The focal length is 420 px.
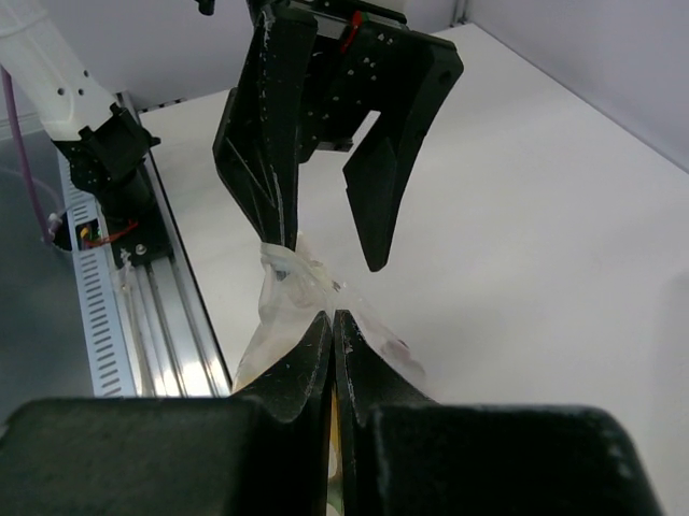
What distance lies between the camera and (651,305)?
1.608 feet

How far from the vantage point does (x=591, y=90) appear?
2.396 feet

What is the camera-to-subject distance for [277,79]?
179 millimetres

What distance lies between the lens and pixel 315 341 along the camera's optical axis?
111mm

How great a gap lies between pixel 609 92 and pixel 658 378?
501 millimetres

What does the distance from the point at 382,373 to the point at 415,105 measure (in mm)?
167

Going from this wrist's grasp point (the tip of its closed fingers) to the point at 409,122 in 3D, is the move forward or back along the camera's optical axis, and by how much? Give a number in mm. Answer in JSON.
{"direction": "forward", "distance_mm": 73}

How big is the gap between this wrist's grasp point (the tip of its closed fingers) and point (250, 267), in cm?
39.7

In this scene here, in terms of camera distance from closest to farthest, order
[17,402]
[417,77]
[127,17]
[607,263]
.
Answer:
[417,77] < [17,402] < [607,263] < [127,17]

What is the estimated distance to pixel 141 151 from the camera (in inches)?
19.79

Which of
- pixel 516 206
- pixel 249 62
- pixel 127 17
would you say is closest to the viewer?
pixel 249 62

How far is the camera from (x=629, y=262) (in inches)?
20.73

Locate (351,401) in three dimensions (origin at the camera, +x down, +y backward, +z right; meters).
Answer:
(0.025, -0.075, 0.001)

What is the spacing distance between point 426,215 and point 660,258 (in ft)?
0.982

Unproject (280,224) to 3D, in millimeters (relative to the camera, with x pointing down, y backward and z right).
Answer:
(-18, -208, -31)

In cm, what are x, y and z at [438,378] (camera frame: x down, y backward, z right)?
(12.3, -44.2, 9.9)

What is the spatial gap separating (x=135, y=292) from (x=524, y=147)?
1.961 ft

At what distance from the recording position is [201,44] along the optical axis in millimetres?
751

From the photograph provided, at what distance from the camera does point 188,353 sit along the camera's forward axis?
1.519 feet

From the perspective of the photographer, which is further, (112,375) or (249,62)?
(112,375)

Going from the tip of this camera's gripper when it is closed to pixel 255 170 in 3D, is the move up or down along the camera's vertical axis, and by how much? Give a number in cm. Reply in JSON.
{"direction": "up", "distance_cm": 6.8}

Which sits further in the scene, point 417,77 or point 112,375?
point 112,375

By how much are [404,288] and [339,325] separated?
390 millimetres

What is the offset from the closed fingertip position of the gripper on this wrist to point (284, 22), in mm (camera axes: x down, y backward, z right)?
(-114, -15, -20)

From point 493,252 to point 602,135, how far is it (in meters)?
0.325

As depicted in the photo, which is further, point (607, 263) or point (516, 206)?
point (516, 206)

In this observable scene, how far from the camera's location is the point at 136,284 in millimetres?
514
